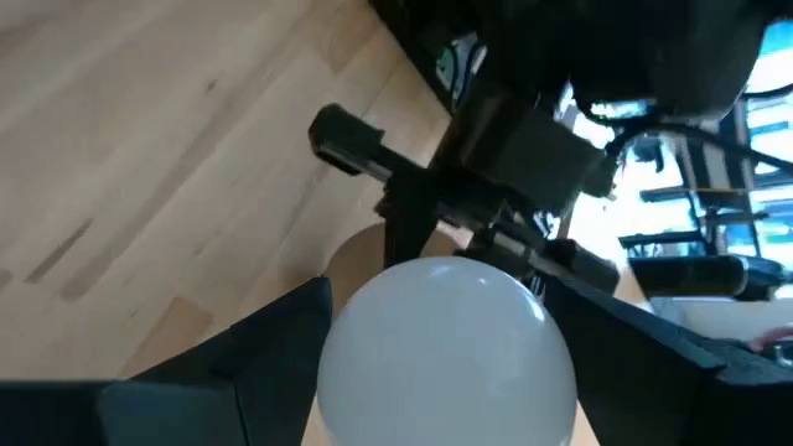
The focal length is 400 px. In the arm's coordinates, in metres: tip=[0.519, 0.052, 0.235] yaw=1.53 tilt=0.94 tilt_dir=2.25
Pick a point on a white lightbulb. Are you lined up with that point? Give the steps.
White lightbulb: pixel (446, 353)
Spot straight below the gripper: (442, 292)
Gap right in the picture: about -0.016 m
Gap up in the picture: about -0.014 m
Picture right, in the arm's axes = (cos(yaw), sin(yaw)) = (cos(1.53), sin(1.53)) = (0.041, 0.999)
Picture up, in the arm's axes = (-sin(yaw), cos(yaw)) = (-0.999, 0.041)
Move = gap right * picture right + gap up * picture up = -0.016 * (0.041, 0.999) + (-0.014) * (-0.999, 0.041) = (0.013, -0.017) m
New position = tip + move = (0.519, 0.052) + (0.013, -0.017) = (0.532, 0.035) m
Length of the move = sqrt(0.013^2 + (-0.017)^2) = 0.021 m
Lined up (within 0.02 m)? 0.021 >= 0.02, so no
